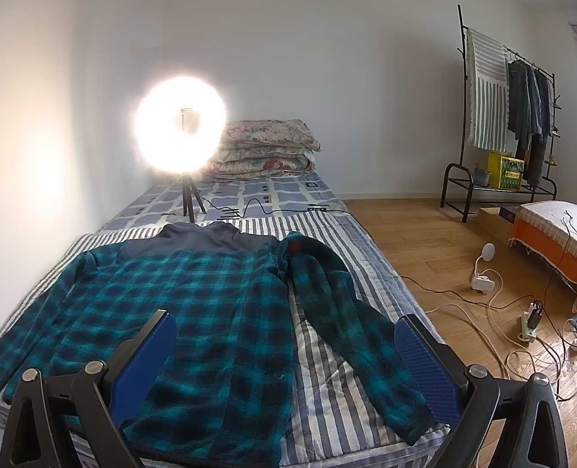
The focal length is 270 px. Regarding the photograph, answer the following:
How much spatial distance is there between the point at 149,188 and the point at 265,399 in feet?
4.73

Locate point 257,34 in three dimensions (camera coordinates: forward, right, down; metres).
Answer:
(1.480, -0.203, -1.413)

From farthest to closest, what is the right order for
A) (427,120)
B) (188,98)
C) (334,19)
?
(427,120) > (334,19) > (188,98)

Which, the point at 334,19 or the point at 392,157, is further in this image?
the point at 392,157

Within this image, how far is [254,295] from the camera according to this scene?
49.1 cm

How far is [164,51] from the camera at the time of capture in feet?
4.62

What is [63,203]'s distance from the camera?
2.252 ft

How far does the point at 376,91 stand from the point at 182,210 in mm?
1638

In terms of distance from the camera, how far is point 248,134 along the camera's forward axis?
1.35 metres

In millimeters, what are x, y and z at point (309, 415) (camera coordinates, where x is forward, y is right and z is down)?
(286, 29, 235)

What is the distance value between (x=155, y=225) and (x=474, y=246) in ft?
5.64

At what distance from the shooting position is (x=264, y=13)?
4.624 ft

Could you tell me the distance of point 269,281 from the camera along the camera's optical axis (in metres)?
0.52

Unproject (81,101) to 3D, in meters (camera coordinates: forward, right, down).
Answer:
(0.694, -0.796, -0.516)

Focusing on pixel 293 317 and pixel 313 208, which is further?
pixel 313 208

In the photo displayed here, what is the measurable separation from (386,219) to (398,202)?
16.04 inches

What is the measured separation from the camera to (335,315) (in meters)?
0.43

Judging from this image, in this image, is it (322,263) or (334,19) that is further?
(334,19)

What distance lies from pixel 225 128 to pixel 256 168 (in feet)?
0.95

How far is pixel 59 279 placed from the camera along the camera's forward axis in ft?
1.53

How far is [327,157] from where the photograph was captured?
1.94 meters

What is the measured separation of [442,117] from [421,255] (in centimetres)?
133.6

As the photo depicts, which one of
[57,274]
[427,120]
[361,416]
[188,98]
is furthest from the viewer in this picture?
[427,120]
